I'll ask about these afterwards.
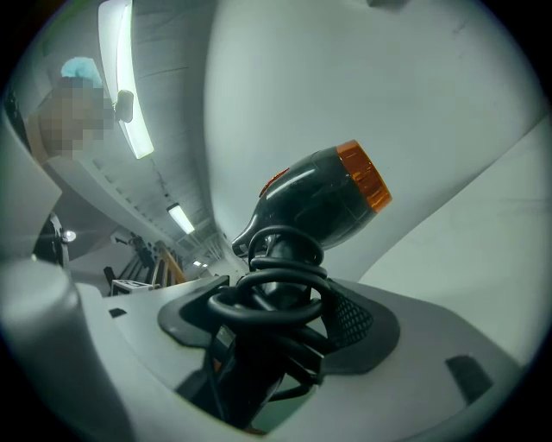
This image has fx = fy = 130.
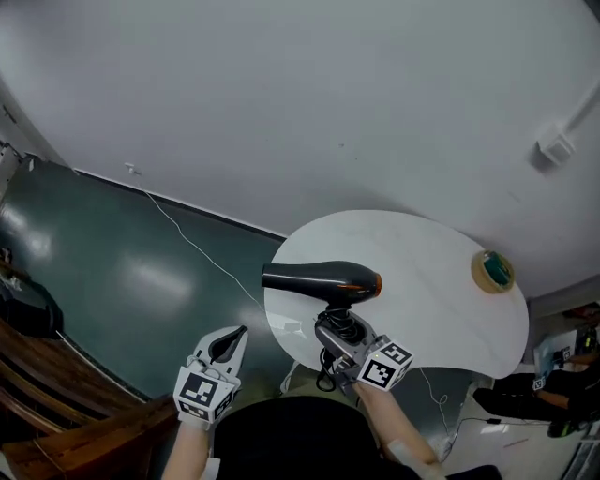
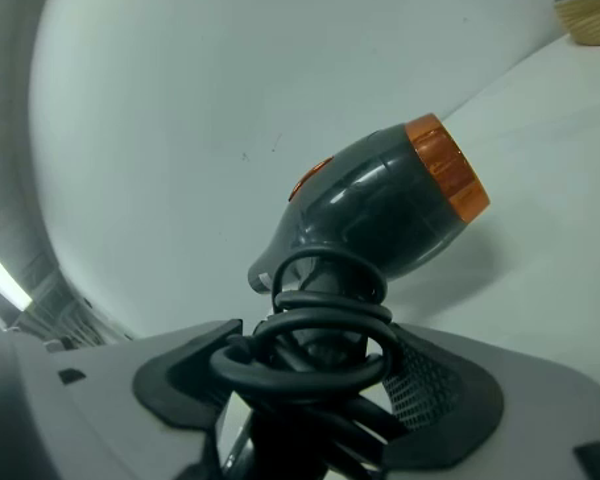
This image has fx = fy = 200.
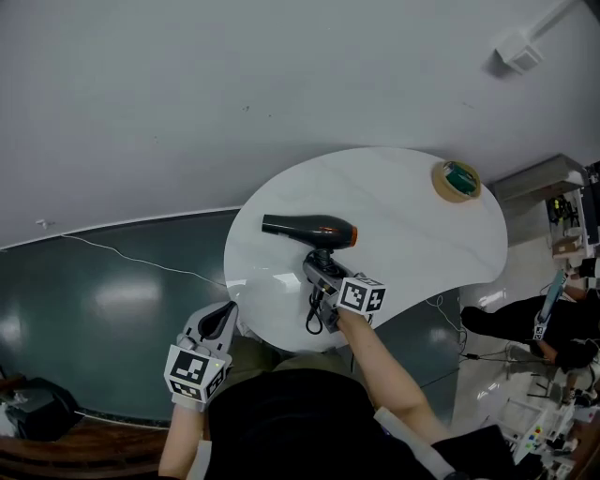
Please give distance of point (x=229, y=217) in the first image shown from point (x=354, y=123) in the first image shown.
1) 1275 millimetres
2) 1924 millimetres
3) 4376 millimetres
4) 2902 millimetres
2
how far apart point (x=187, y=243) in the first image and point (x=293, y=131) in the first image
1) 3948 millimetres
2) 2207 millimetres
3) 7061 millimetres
1
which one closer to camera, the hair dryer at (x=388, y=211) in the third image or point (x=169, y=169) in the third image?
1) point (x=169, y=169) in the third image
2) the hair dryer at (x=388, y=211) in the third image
2
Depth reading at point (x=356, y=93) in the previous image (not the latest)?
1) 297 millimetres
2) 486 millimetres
1
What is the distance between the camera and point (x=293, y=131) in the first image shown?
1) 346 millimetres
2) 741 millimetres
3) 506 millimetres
3
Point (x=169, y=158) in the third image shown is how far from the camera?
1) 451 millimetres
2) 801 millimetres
1
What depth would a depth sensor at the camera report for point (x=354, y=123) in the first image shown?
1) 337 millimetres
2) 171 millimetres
1
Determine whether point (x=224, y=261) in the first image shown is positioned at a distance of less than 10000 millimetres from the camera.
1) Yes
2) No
1
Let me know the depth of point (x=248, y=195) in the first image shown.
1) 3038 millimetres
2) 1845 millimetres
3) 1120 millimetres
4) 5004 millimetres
3
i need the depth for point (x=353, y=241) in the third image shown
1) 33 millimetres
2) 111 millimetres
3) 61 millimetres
2
